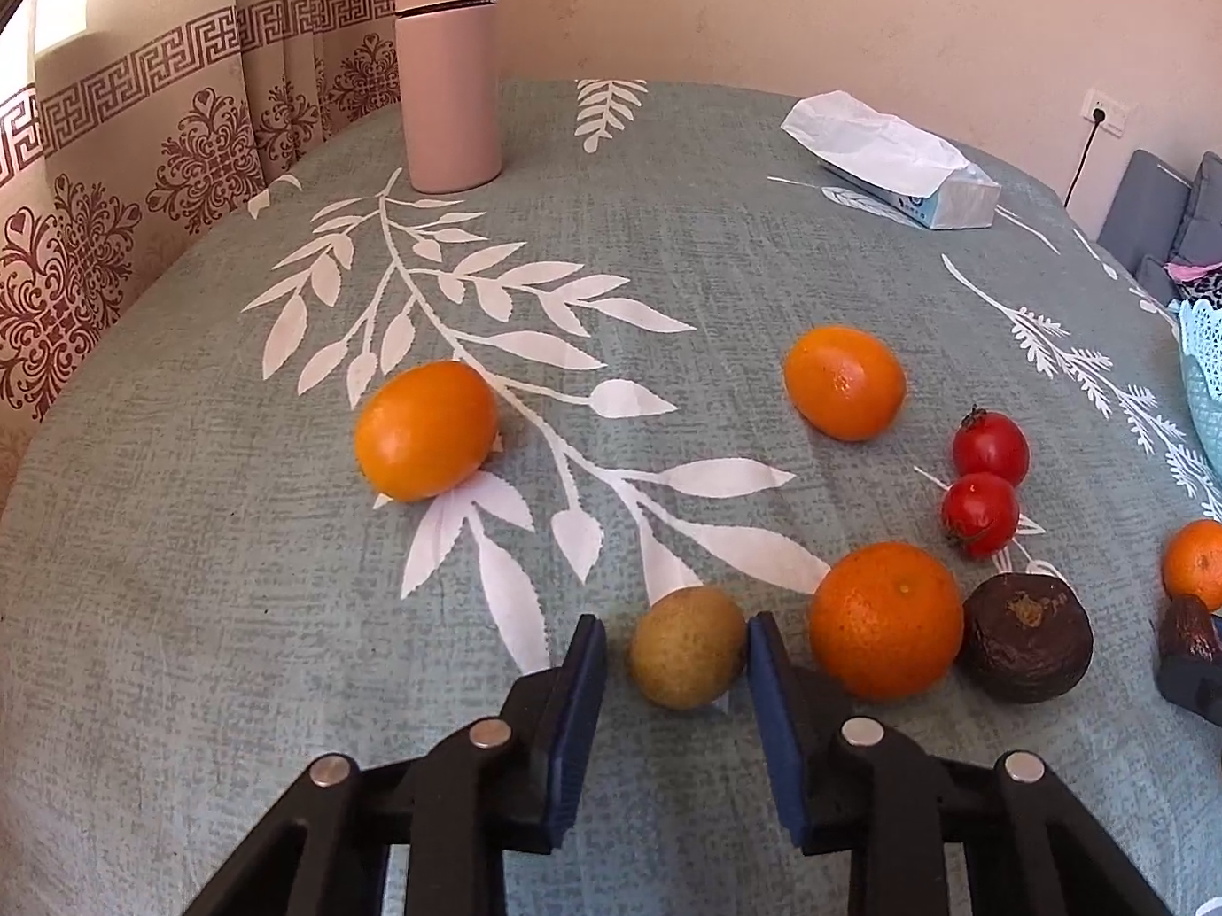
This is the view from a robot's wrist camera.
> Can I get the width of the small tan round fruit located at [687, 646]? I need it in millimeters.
Maybe 28 mm.
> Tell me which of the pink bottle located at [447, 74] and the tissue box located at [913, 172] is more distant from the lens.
Probably the tissue box.
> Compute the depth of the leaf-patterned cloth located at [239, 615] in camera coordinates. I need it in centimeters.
I'd say 11.7 cm.
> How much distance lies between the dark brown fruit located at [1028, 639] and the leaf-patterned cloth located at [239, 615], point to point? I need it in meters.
roughly 0.217 m
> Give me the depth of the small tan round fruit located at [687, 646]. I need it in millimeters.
Approximately 112 mm.
